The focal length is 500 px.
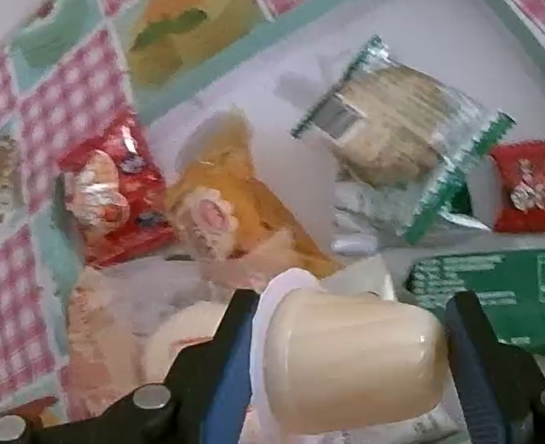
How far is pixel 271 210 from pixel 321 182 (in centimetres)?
4.2

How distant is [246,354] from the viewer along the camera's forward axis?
10.3 centimetres

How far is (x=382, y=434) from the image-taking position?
0.622 ft

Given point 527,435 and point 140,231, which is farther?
point 140,231

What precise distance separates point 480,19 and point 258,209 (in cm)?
15.3

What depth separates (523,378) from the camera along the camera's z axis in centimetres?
7.5

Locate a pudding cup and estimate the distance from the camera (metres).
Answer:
[353, 367], 0.104 metres

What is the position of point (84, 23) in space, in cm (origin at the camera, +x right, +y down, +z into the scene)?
(-17.4, -17.0, 40.0)

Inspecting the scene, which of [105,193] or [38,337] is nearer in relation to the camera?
[105,193]

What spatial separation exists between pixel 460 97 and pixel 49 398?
1.054ft

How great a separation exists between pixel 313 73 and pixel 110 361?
19.1 centimetres

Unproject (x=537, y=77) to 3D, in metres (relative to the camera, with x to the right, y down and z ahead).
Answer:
(0.126, -0.068, 0.208)

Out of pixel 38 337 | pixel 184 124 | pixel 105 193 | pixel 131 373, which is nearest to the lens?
pixel 131 373

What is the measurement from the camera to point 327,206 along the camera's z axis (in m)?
0.25

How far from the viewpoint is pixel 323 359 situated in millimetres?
106

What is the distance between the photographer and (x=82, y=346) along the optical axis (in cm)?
24.0

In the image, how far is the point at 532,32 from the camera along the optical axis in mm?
194

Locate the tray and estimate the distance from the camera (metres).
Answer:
(497,10), 0.217 metres

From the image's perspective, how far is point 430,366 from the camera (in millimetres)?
103
